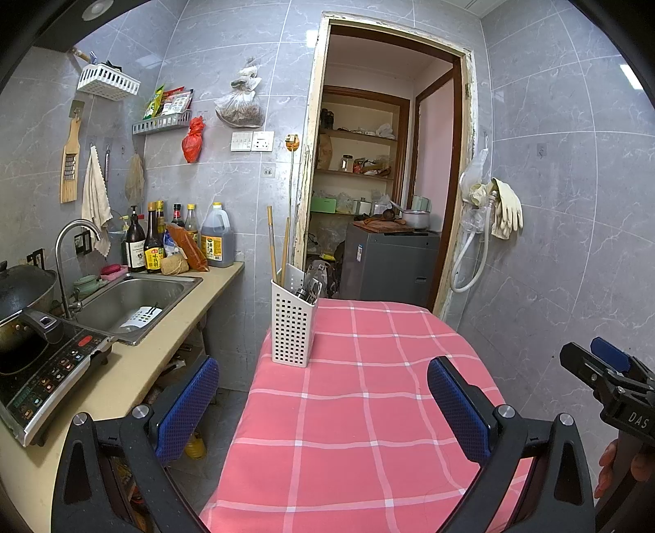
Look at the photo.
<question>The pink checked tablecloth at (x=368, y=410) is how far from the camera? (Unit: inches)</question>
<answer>14.4 inches</answer>
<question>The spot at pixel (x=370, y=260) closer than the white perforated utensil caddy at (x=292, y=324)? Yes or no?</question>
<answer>no</answer>
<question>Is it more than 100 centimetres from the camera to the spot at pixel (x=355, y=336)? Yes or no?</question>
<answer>no</answer>
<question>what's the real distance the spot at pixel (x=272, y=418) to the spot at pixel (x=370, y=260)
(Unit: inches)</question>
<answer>46.9 inches</answer>
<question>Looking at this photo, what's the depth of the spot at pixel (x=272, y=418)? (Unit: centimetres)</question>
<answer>33.2 centimetres</answer>
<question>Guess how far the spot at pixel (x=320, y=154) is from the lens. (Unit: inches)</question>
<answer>78.8 inches</answer>
